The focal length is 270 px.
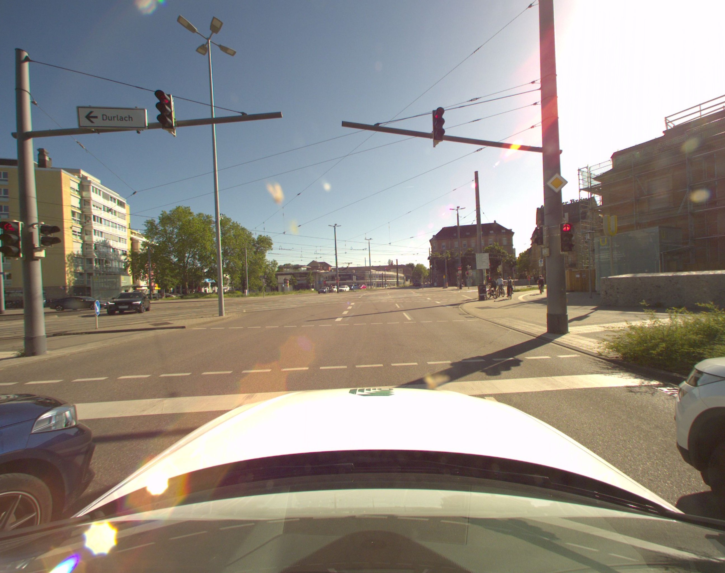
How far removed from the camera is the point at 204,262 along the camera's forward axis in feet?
195

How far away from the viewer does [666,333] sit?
4813 mm

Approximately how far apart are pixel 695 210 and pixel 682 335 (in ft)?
83.7

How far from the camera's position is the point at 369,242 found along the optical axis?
76.8 meters

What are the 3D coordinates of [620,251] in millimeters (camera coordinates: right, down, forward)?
(17334, -2251, 18562)

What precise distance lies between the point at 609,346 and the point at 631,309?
8339 mm

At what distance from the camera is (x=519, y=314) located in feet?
40.3

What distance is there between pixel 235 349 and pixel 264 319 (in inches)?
261

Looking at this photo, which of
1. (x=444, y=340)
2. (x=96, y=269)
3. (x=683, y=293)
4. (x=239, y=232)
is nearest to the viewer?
(x=444, y=340)

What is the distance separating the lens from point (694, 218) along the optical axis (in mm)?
21415

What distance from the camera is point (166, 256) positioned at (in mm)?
54988

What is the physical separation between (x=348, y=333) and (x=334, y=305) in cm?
1145

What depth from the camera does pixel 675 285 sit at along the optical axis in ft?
35.6

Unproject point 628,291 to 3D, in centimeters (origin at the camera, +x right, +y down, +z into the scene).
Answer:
(1178, 27, 1226)

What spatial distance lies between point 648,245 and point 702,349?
58.6 ft

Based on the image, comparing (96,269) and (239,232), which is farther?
(239,232)

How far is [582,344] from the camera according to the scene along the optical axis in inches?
251

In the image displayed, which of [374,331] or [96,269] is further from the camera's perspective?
[96,269]

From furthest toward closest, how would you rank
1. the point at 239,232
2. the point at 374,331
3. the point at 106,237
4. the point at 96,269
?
the point at 239,232 → the point at 106,237 → the point at 96,269 → the point at 374,331

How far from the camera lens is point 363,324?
10846mm

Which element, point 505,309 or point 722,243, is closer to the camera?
point 505,309

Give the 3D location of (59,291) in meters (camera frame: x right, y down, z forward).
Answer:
(-52.04, 1.09, 45.86)

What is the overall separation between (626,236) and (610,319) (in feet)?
44.7
